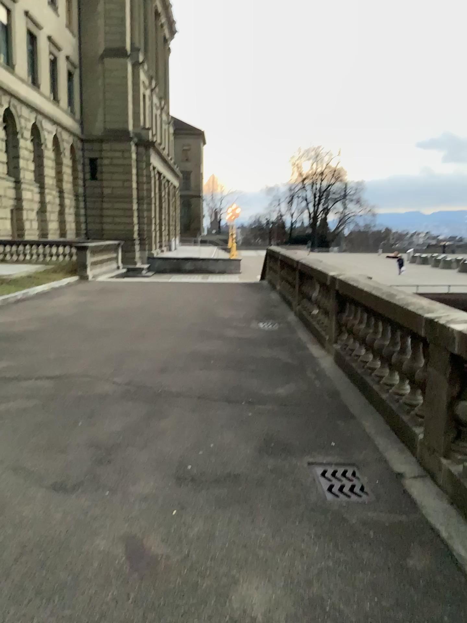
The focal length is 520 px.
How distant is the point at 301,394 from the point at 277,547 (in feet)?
7.92

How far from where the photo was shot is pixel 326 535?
2.77m

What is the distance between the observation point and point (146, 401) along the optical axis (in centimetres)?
457

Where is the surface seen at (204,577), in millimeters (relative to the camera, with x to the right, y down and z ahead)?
(-130, 1251, 2383)

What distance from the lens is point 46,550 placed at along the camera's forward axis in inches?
97.9

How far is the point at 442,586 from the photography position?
2404 mm

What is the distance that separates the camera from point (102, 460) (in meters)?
3.44

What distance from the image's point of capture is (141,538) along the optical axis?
2.64 m

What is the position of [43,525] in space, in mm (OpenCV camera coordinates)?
(-974, 1140, 2674)

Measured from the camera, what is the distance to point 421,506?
3.10 meters

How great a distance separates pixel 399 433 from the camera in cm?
413

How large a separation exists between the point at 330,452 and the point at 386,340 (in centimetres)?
127

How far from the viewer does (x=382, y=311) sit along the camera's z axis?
464 centimetres

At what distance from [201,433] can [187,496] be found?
3.07 ft

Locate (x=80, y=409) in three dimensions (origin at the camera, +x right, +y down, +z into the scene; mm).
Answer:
(-1267, 866, 4309)

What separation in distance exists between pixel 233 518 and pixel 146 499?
0.53 metres

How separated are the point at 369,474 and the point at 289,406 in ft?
4.11
